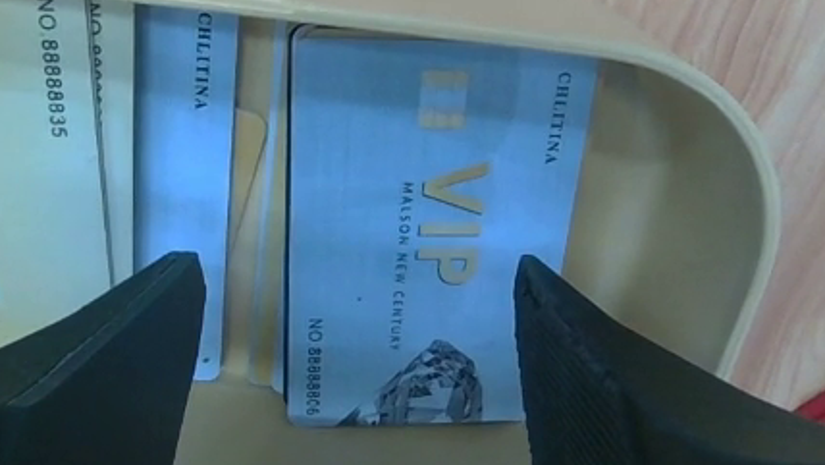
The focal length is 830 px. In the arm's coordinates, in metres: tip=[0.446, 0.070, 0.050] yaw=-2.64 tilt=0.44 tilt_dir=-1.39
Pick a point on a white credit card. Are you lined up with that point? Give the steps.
White credit card: at (438, 128)
Going straight down, the gripper lands at: (342, 237)
Error right in the picture ≈ 0.018 m
Error up in the picture ≈ 0.022 m
Picture right, in the arm's axes = (cos(yaw), sin(yaw)) = (cos(-2.64), sin(-2.64)) = (-0.877, -0.481)
Picture up, in the arm's axes = (-sin(yaw), cos(yaw)) = (0.481, -0.877)
Move = error right * picture right + error up * picture up = 0.018 * (-0.877, -0.481) + 0.022 * (0.481, -0.877) = (-0.005, -0.028) m
Goal = tip + move = (0.446, 0.070) + (-0.005, -0.028) = (0.441, 0.042) m
Distance to move = sqrt((-0.005)^2 + (-0.028)^2) = 0.028 m
Lined up (within 0.02 m)? 0.028 >= 0.02, so no
